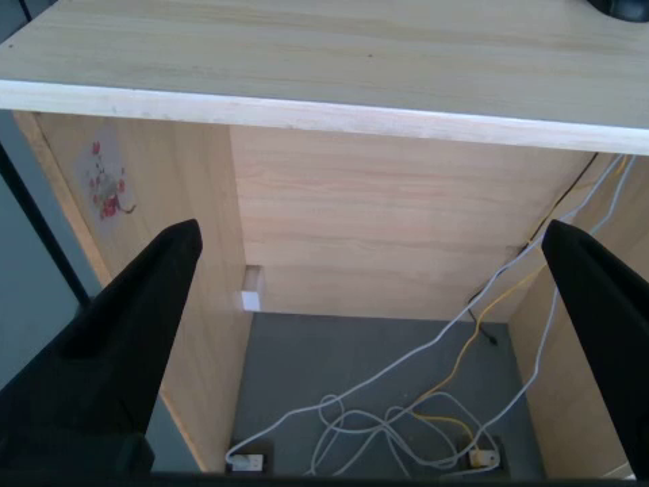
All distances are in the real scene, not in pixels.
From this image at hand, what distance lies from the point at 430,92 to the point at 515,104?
48 millimetres

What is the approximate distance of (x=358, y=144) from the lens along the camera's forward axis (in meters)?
0.853

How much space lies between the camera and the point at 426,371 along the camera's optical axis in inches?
45.57

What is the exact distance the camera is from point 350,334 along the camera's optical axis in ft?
3.993

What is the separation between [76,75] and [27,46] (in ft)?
0.164

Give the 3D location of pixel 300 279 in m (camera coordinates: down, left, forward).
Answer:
(0.091, 0.057, 1.142)

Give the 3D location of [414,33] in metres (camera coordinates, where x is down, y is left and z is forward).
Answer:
(-0.152, -0.065, 0.325)

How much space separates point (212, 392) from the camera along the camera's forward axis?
2.694 ft

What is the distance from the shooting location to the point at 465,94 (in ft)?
0.847

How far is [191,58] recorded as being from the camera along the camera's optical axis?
0.883ft

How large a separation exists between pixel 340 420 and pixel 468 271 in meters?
0.477

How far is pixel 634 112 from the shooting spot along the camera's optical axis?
0.254 meters

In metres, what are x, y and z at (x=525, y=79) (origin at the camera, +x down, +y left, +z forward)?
(-0.104, -0.127, 0.281)

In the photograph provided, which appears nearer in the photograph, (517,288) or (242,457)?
(242,457)

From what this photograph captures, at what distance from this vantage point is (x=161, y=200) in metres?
0.514

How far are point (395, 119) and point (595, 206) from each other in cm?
81.1

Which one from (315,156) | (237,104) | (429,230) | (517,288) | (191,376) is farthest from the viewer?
(517,288)

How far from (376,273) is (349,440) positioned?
0.399m

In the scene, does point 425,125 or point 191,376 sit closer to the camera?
point 425,125

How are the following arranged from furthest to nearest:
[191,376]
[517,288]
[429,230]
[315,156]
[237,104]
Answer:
[517,288] > [429,230] > [315,156] > [191,376] > [237,104]

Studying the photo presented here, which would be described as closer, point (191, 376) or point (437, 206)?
point (191, 376)

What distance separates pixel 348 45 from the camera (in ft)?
0.986

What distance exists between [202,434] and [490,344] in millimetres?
798
